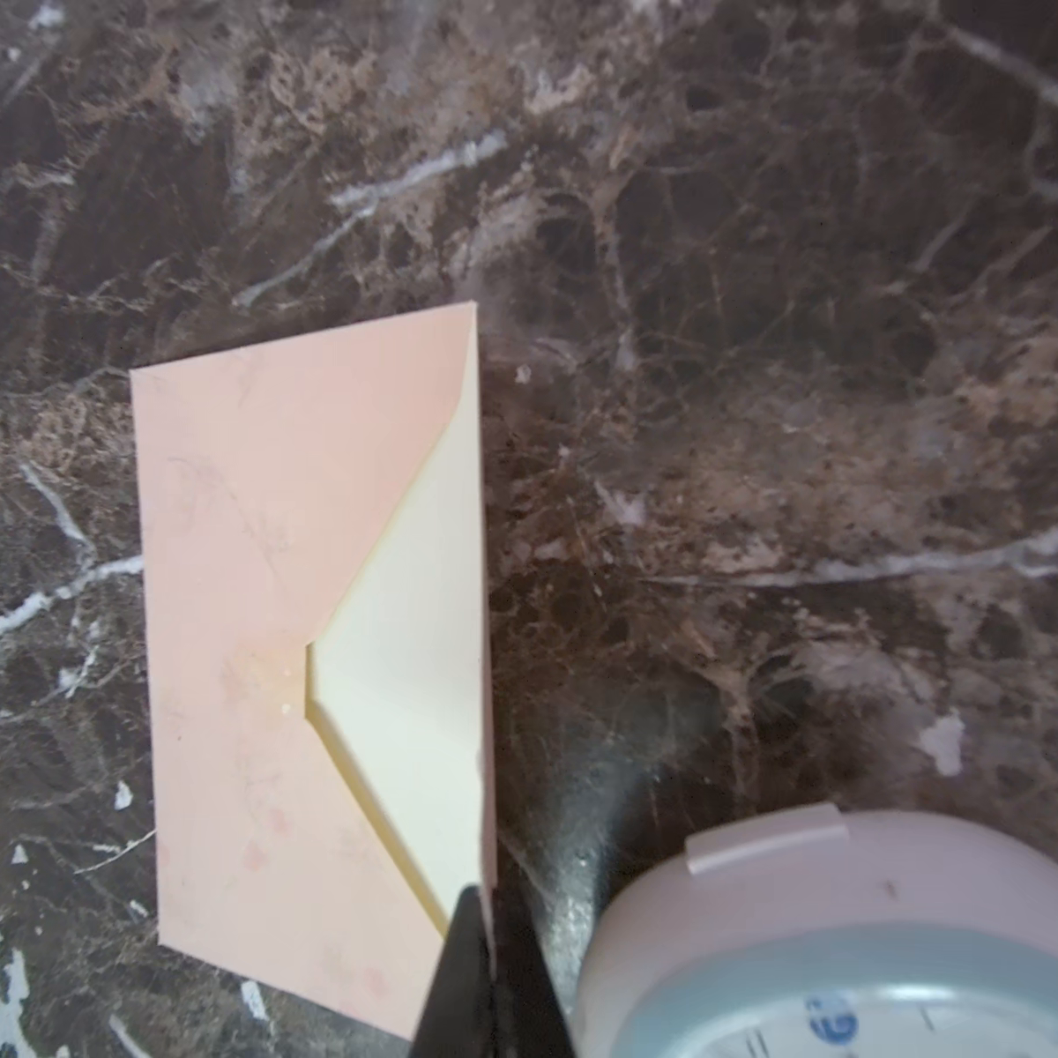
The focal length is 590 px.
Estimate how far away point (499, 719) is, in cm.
14.6
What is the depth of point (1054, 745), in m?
0.113
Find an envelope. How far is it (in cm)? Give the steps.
Position in the image: (312, 523)
Endpoints: (303, 336), (329, 1007)
Span in pixels = √((329 - 303)² + (1007 - 336)²) = 672 px
True span ≈ 17.1 cm
Depth = focal length · true span / span in pixels = 590 · 17.1 / 672 = 15.0 cm
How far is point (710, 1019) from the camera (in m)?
0.100
